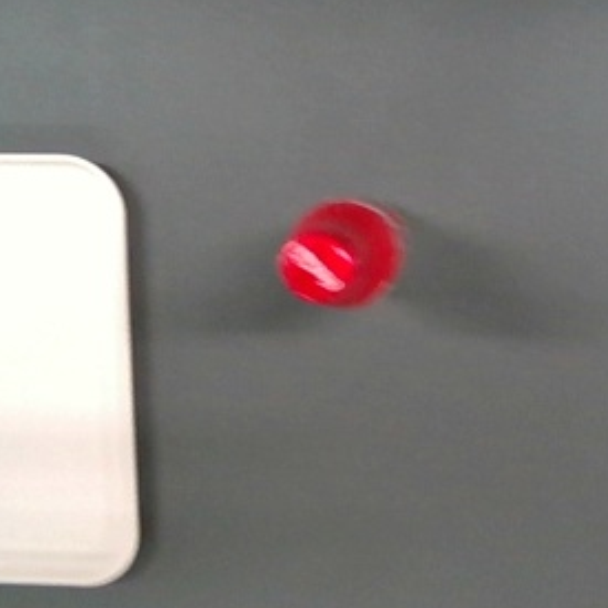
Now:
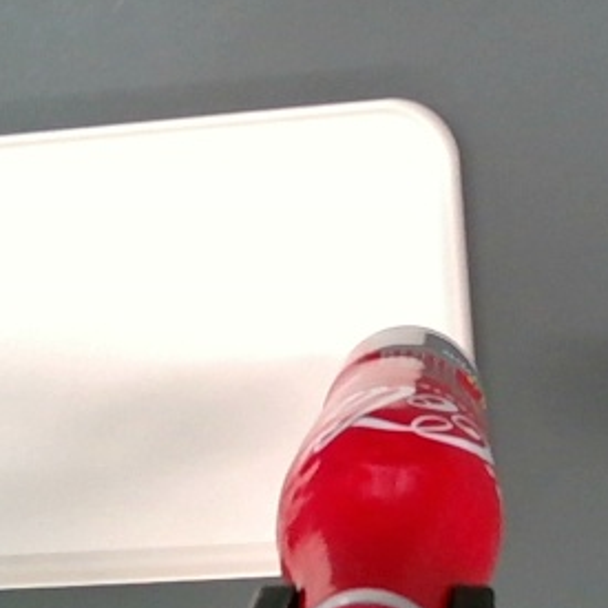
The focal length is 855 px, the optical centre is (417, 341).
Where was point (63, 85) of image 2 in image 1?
out of view
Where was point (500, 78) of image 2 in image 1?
[178, 145]
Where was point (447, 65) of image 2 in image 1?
[132, 129]
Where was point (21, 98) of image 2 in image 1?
out of view
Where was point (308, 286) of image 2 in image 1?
out of view
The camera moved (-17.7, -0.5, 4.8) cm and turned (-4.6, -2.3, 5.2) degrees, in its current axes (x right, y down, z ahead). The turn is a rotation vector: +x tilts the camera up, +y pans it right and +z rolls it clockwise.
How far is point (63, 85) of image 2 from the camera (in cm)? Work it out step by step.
In image 1: out of view, so can't triangulate
Depth ≈ 46.0 cm
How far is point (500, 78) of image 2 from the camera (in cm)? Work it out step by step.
In image 1: (178, 145)
Lens distortion: small
Corrected for the turn = (178, 145) rotated by (4.6, 2.3, -5.2) degrees = (190, 95)
Disparity in x = 190 − 500 = -310 px
Pixels from centre = 190 − 417 = -227 px
Depth = (focal length × move right − pixels from centre × move ahead) / disparity = (855 × (-17.7) − (-227) × 4.8) / (-310) = (-15133.5 − (-1089.6)) / (-310) = -14043.9 / (-310) = 45.3 cm
